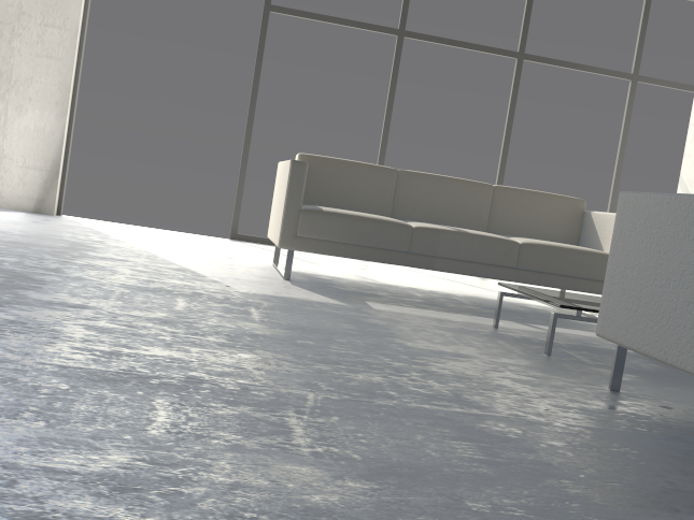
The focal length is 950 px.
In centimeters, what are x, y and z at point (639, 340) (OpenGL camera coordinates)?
(79, -22, -255)

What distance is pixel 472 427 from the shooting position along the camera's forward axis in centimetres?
206

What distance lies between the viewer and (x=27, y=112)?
6737mm

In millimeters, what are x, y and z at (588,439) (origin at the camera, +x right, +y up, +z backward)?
(536, -401, -2105)

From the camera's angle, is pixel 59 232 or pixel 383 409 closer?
pixel 383 409

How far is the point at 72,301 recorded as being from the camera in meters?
2.98

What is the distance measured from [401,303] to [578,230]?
1589 millimetres

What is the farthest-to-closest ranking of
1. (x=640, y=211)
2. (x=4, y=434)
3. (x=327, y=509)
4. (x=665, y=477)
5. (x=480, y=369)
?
1. (x=480, y=369)
2. (x=640, y=211)
3. (x=665, y=477)
4. (x=4, y=434)
5. (x=327, y=509)

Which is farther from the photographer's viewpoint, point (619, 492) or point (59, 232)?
point (59, 232)

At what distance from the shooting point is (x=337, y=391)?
2.22m

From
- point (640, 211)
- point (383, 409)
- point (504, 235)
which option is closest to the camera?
point (383, 409)

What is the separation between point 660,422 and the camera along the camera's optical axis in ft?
8.01

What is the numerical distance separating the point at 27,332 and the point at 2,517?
4.12 feet

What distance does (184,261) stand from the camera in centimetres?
487

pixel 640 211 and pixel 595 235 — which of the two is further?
pixel 595 235

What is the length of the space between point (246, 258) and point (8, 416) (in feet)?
13.4

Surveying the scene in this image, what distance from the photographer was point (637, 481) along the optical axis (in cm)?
180

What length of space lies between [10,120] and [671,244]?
5.41 meters

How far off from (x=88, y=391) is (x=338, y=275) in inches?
143

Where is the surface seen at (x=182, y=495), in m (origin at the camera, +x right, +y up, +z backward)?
(-0.23, -0.33, -1.34)

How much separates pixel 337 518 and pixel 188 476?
9.6 inches

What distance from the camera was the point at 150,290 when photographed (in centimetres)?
352

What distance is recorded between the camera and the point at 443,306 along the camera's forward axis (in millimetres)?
4600
